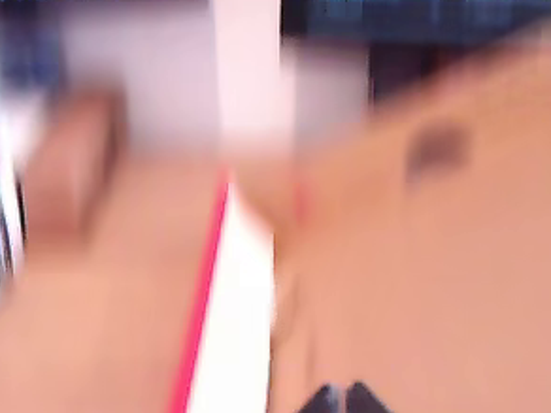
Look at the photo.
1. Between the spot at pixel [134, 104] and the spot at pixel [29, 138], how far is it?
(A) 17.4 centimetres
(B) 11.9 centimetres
(B) 11.9 centimetres
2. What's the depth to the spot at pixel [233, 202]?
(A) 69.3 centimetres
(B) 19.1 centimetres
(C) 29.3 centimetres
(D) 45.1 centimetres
(D) 45.1 centimetres
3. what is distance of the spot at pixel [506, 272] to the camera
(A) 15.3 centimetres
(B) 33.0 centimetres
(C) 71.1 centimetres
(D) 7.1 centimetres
(B) 33.0 centimetres
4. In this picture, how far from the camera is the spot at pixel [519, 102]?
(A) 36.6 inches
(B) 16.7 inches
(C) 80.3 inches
(B) 16.7 inches
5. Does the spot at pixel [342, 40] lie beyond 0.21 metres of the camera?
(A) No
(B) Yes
(B) Yes
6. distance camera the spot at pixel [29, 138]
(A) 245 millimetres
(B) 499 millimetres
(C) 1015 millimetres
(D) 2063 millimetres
(B) 499 millimetres
